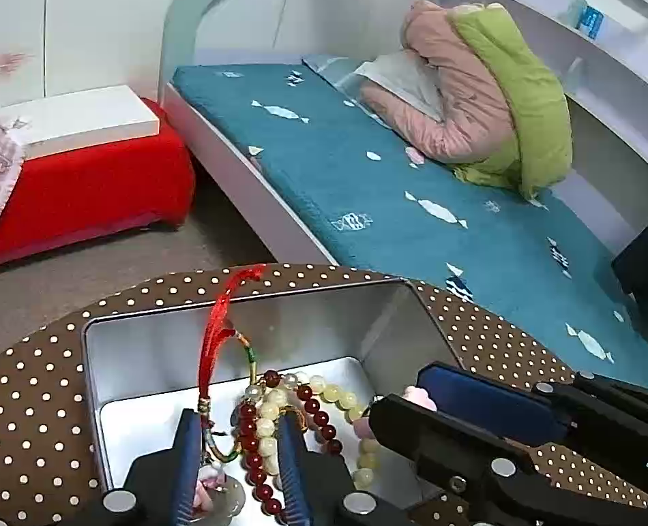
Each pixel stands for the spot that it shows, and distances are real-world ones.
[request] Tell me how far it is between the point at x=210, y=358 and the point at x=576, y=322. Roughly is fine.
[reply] 1014 millimetres
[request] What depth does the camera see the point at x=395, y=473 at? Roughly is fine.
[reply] 185 millimetres
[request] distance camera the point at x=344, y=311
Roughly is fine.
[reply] 190 millimetres
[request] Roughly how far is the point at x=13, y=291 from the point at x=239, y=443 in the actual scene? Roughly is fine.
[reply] 1084 millimetres
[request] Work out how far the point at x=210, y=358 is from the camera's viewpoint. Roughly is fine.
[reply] 143 millimetres
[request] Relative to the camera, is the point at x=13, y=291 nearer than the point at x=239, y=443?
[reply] no
